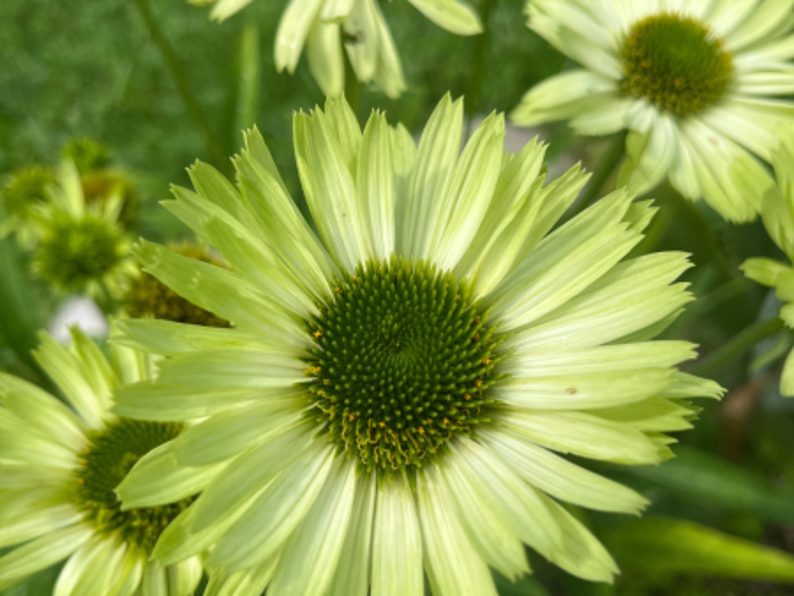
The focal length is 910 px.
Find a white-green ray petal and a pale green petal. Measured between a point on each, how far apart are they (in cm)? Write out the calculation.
White-green ray petal: pixel (561, 476), depth ≈ 13.9 cm
Pale green petal: pixel (600, 358), depth ≈ 14.4 cm
Difference in the image plane ≈ 1.9 cm
Depth difference = 14.4 − 13.9 = 0.5 cm
Straight-line distance = √(difference in the image plane² + depth difference²) = √(1.9² + 0.5²) = 2.0 cm
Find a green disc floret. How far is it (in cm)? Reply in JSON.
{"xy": [401, 364], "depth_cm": 15.7}
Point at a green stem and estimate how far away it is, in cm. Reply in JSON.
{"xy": [738, 346], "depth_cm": 17.7}
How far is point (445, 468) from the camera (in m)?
0.151
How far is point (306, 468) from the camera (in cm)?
14.4
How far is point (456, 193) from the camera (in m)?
0.157
